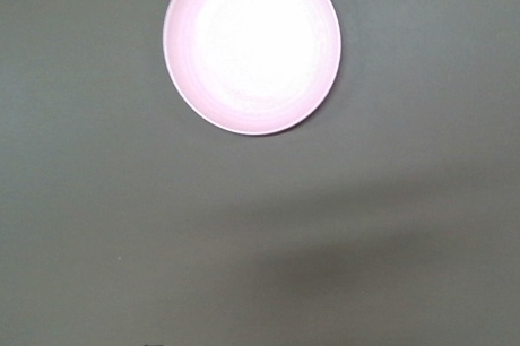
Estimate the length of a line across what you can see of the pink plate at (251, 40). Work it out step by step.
True size: about 19.7 cm
Edges: (163, 42), (340, 42)
Size in the image = 340 - 163 = 177 px
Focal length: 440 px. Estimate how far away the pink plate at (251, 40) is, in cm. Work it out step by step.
Depth = focal length * true size / size in the image = 440 * 19.7 / 177 = 49.0 cm
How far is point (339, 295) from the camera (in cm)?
56.4
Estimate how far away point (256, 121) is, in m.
0.510
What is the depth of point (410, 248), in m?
0.549
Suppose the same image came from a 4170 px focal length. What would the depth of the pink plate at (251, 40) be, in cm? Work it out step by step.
Depth = focal length * true size / size in the image = 4170 * 19.7 / 177 = 464.1 cm
